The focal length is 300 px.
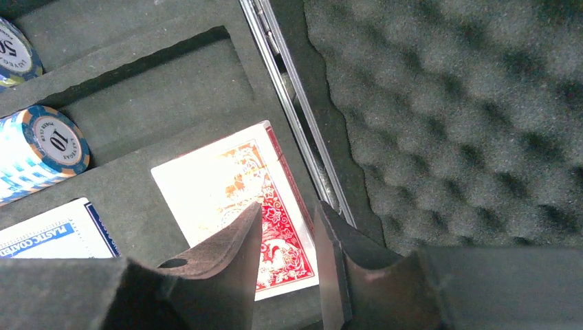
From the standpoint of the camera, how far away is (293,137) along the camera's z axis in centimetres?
16.1

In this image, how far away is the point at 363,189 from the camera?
0.559ft

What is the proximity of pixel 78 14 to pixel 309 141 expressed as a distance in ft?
0.479

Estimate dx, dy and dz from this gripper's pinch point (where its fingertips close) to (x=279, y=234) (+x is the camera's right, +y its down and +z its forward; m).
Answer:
(-0.005, 0.016, 0.008)

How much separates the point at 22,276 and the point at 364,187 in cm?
15.6

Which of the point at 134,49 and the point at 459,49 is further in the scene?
the point at 134,49

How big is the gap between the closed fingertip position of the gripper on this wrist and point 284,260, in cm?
3.3

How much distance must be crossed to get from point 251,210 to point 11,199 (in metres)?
0.133

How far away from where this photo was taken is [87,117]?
0.568 feet

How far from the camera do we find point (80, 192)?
16.0 centimetres

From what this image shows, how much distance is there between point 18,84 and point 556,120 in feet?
0.788

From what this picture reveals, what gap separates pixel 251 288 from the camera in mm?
94

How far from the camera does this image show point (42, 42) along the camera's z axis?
16.5 cm

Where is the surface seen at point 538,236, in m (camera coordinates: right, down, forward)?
(0.108, 0.030, 0.129)

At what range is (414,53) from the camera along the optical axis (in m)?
0.130

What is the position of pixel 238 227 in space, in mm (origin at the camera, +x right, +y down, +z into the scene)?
(-19, 21, 105)

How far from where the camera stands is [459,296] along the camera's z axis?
3.1 cm

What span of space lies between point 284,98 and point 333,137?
0.109ft

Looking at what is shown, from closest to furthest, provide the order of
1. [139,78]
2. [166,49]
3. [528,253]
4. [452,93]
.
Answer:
[528,253] → [452,93] → [166,49] → [139,78]

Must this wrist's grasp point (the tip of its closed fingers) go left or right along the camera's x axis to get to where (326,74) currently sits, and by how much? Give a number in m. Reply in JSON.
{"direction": "right", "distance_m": 0.020}

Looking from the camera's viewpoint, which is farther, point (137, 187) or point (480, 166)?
point (137, 187)

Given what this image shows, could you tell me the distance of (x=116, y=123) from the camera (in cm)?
17.4

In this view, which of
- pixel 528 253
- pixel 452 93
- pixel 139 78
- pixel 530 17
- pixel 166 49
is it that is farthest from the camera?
pixel 139 78

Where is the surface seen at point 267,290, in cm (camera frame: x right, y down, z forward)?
(-1.4, 6.8, 16.6)

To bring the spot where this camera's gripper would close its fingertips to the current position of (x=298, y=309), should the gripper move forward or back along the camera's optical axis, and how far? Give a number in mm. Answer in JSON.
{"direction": "forward", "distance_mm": 55}

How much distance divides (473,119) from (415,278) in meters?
0.119

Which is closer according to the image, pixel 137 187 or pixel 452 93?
pixel 452 93
